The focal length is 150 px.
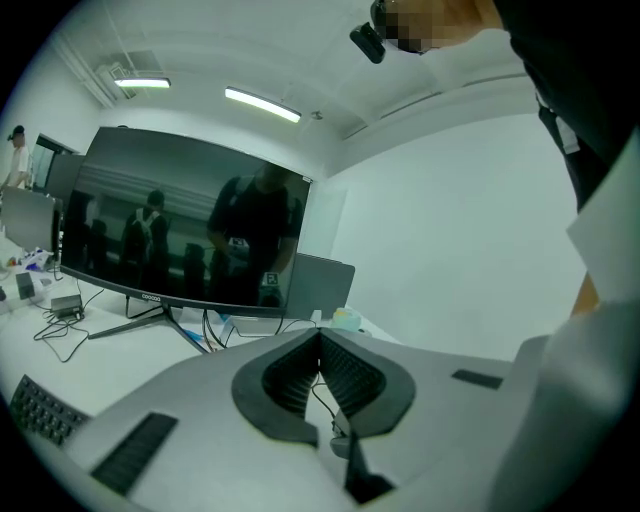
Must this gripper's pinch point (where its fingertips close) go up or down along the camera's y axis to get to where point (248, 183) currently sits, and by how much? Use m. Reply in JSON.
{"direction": "up", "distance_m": 0.214}

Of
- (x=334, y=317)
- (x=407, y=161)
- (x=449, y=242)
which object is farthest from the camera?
(x=407, y=161)

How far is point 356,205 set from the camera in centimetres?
195.3

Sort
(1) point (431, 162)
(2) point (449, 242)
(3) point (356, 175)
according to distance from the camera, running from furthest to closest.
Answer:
1. (3) point (356, 175)
2. (1) point (431, 162)
3. (2) point (449, 242)

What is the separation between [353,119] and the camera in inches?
90.32

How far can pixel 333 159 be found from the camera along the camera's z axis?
287.0cm

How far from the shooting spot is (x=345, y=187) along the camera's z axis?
7.289 feet

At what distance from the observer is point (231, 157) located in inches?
10.76

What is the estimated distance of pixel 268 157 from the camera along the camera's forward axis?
2.341 metres

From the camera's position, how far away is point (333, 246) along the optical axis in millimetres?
2246

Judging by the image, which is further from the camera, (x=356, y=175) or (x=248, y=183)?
(x=356, y=175)

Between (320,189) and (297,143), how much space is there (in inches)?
40.05

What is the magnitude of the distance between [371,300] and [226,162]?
1.605 m

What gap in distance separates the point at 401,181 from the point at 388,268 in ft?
3.068

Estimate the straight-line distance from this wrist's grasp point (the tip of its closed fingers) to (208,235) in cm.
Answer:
30.0

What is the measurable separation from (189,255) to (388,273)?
4.913 ft

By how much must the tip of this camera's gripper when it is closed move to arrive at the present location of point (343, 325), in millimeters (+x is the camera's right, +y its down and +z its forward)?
(54, 133, 266)

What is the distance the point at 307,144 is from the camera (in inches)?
101.53

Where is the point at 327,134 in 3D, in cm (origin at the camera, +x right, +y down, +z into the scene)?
(15.9, -255.5, 268.6)

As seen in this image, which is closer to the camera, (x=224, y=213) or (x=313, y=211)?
(x=224, y=213)

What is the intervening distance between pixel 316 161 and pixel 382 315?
291.2 centimetres

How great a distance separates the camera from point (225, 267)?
29.0 centimetres

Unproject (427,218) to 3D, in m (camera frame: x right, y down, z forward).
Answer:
(0.938, -0.321, 1.137)

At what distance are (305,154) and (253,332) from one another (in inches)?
122.86

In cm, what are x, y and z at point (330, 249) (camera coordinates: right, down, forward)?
(16.1, -8.8, 230.1)

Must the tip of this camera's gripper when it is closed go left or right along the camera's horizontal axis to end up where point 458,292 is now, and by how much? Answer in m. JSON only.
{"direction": "right", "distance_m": 0.992}

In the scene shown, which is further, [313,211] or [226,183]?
[313,211]
